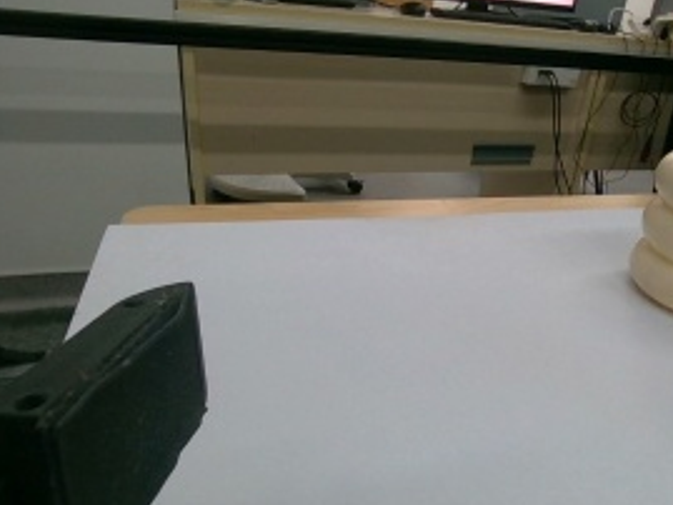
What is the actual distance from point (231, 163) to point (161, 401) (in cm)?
144.5

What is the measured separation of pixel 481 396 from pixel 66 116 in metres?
1.297

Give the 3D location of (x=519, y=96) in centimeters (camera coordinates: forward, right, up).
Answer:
(151.9, 52.4, 44.8)

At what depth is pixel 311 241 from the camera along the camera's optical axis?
0.424 metres

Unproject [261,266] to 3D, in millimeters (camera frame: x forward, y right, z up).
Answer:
(383, -51, -10)

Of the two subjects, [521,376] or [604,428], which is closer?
[604,428]

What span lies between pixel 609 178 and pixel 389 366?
164.3cm

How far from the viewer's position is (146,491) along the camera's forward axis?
74 millimetres

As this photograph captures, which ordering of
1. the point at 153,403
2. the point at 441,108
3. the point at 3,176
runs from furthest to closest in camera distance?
the point at 441,108
the point at 3,176
the point at 153,403

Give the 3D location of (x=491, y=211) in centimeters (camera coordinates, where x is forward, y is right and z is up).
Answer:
(54.6, 16.0, 4.2)

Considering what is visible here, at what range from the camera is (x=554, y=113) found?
61.11 inches

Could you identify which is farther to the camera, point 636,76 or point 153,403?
point 636,76

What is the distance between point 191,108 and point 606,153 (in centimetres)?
122.2

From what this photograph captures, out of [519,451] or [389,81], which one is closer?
[519,451]

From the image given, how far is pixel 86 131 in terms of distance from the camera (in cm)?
132.7

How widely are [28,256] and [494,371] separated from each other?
141.4 cm

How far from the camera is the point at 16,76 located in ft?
4.103

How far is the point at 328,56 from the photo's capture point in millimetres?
1387

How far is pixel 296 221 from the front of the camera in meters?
0.456

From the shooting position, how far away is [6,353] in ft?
4.163

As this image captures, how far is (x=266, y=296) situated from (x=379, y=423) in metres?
0.129

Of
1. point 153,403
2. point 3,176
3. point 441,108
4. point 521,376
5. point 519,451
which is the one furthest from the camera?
point 441,108

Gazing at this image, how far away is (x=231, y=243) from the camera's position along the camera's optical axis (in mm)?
412
